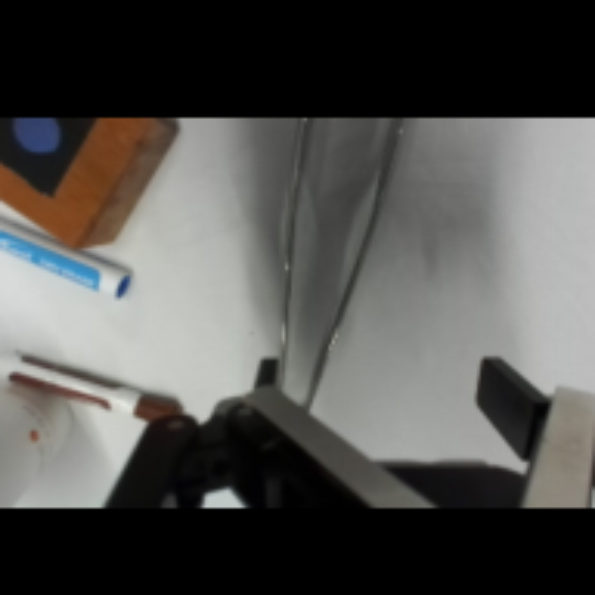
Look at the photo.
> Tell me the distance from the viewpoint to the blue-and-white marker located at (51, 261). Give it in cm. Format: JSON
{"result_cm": 22.9}
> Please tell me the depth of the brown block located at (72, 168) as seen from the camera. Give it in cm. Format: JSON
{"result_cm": 19.7}
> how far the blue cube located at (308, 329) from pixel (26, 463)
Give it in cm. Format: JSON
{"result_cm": null}
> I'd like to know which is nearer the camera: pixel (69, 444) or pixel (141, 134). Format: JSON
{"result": "pixel (141, 134)"}
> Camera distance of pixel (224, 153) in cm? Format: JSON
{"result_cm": 22.8}
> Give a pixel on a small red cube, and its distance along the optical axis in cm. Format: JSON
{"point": null, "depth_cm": null}
